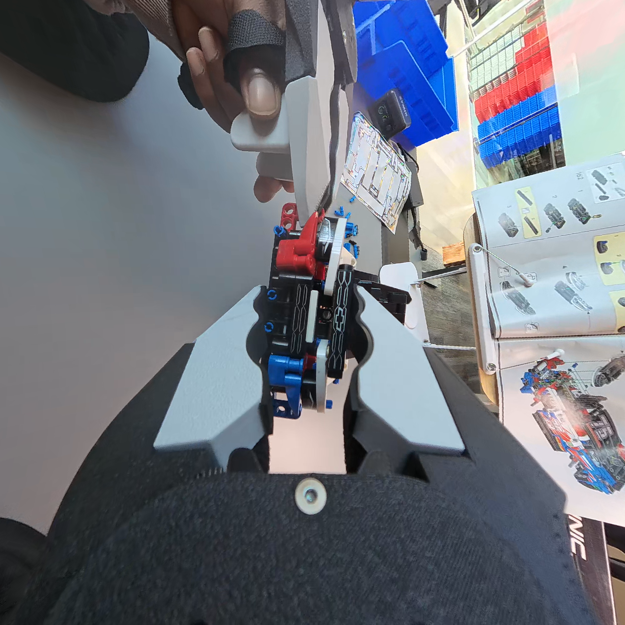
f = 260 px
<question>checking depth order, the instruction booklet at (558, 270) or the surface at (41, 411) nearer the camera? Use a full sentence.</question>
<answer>When the instruction booklet at (558, 270) and the surface at (41, 411) are compared by distance to the camera, the closer is the surface at (41, 411).</answer>
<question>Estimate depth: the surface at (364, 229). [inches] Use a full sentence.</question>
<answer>In camera coordinates, the surface at (364, 229) has a depth of 19.7 inches.</answer>
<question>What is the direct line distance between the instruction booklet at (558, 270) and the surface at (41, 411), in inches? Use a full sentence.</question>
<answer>The distance of the instruction booklet at (558, 270) from the surface at (41, 411) is about 24.3 inches.</answer>
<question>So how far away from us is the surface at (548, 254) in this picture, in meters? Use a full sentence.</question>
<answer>The range from the camera to the surface at (548, 254) is 0.396 meters.</answer>
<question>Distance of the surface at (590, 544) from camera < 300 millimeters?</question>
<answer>No</answer>
